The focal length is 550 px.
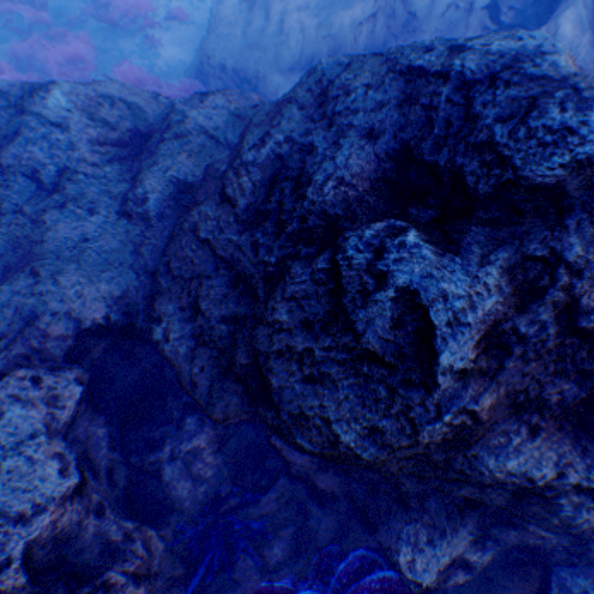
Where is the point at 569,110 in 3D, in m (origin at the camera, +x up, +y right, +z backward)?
(0.80, 1.17, -2.12)

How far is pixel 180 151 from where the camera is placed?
4518 mm

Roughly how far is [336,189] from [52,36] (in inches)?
470

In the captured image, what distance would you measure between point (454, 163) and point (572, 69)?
0.90 metres

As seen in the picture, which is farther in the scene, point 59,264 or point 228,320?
point 59,264

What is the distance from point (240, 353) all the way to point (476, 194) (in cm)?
155

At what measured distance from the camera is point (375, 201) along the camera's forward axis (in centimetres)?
293

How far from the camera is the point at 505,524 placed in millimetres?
3541

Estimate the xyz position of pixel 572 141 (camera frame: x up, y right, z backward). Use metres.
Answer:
(0.64, 1.13, -2.04)

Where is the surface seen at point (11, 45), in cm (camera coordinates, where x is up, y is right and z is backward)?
(534, -584, -1217)

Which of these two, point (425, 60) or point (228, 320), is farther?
point (228, 320)

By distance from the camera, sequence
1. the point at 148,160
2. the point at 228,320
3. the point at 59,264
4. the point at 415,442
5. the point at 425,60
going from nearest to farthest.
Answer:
1. the point at 415,442
2. the point at 425,60
3. the point at 228,320
4. the point at 59,264
5. the point at 148,160

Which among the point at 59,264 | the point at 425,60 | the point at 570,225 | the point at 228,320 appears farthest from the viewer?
the point at 59,264

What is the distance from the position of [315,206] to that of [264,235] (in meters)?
0.39

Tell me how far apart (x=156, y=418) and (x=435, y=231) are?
2961mm

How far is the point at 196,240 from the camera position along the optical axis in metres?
3.66

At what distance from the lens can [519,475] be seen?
2.74 m

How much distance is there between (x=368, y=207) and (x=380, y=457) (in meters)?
1.26

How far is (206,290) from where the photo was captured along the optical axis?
353cm

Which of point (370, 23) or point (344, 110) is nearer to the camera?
point (344, 110)

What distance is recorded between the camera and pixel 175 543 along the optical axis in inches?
161

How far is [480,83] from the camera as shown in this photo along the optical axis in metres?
2.63

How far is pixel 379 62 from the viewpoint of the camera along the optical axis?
3.28 meters
